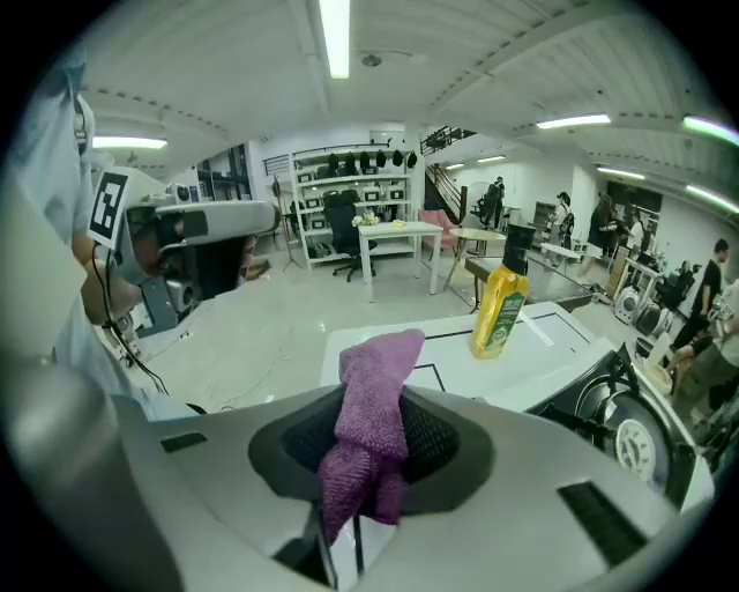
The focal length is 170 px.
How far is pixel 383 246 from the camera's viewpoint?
337.5 centimetres

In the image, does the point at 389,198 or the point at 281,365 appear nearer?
the point at 281,365

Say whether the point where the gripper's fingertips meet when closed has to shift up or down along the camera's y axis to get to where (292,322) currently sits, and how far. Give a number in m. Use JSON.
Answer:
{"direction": "down", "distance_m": 0.204}

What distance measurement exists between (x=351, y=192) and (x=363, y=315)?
220.4 cm

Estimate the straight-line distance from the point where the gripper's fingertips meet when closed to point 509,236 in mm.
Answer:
231

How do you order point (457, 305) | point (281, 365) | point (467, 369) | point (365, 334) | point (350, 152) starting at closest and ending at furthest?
point (467, 369)
point (365, 334)
point (281, 365)
point (457, 305)
point (350, 152)

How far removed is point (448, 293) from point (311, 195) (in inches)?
108.15

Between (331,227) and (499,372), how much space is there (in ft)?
8.28

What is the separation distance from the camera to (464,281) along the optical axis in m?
2.32

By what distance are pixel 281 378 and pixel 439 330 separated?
1303 mm

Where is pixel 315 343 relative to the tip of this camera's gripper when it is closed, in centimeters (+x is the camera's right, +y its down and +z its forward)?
(-50.6, 35.4, 137.5)

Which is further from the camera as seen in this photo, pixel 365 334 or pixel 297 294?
pixel 297 294

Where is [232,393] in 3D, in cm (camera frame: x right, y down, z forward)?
(-106.5, 72.2, 100.9)

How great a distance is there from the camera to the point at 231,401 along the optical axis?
94.9 centimetres

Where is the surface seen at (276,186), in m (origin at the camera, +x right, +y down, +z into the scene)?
(-1.704, -1.957, 2.531)

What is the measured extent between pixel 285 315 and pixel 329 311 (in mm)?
526

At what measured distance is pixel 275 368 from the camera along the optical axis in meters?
1.25

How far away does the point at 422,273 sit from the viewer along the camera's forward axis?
2.62 metres

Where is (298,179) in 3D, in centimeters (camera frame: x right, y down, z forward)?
(-124.2, -195.9, 243.6)

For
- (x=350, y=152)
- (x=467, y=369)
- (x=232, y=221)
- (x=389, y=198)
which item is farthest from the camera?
(x=389, y=198)

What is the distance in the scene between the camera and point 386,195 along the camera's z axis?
273.9 centimetres

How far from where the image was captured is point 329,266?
3090 mm

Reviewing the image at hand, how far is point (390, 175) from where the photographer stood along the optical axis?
2.51m

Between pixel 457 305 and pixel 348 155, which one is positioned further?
pixel 348 155

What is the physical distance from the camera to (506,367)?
239mm

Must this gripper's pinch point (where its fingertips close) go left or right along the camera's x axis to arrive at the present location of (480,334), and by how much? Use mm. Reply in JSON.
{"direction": "right", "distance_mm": 178}

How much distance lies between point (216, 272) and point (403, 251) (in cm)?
323.7
